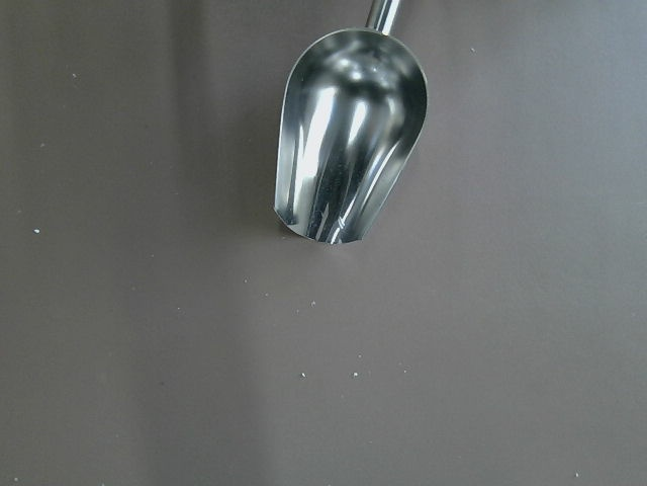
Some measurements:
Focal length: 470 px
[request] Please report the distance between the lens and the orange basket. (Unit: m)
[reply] Not in this picture
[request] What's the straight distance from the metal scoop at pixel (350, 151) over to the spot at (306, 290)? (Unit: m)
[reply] 0.108
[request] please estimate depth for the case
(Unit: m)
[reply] Not found
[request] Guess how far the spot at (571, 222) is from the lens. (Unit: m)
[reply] 0.359
